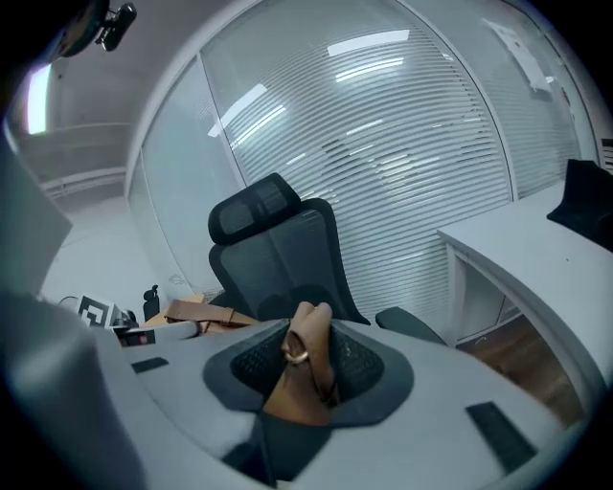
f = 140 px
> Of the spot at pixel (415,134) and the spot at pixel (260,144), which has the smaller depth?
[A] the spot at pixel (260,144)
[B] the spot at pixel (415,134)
[B] the spot at pixel (415,134)
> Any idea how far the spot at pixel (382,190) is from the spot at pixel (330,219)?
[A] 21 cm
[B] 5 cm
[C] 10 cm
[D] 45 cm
[A] 21 cm
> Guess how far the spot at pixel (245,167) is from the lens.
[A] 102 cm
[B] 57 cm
[B] 57 cm
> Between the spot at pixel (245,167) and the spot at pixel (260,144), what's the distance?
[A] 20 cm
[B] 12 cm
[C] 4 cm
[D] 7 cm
[B] 12 cm
